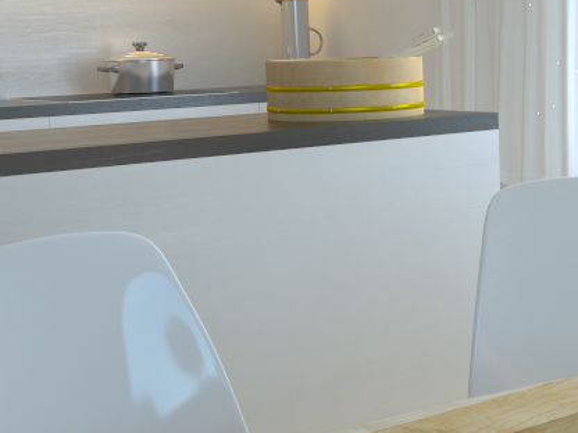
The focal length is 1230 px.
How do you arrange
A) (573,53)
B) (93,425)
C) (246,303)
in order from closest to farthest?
1. (93,425)
2. (246,303)
3. (573,53)

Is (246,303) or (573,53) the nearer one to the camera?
(246,303)

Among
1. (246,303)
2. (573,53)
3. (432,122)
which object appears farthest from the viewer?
(573,53)

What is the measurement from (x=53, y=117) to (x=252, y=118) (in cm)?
139

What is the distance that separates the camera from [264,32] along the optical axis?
208 inches

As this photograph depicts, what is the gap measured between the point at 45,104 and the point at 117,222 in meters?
1.90

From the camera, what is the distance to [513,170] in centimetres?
415

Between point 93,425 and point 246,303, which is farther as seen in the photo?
point 246,303

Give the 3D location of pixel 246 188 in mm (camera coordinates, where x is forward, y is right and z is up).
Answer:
(2519, -84, 58)

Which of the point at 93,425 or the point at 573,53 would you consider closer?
the point at 93,425

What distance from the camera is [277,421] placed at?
261 centimetres

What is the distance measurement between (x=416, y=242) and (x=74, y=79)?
242 cm

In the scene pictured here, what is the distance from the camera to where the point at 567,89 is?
394 centimetres

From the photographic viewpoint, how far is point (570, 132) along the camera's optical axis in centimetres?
395

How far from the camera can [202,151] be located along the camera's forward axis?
2458 millimetres

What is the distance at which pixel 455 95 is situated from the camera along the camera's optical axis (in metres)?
4.45

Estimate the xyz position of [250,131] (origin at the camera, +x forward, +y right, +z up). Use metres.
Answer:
(2.57, -0.08, 0.18)

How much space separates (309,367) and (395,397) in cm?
25

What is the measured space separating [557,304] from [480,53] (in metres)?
2.49

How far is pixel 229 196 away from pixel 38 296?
3.17 feet

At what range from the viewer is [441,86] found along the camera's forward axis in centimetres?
450

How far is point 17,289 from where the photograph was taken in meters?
1.55

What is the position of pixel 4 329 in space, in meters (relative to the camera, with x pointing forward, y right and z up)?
(1.53, -0.34, -0.13)
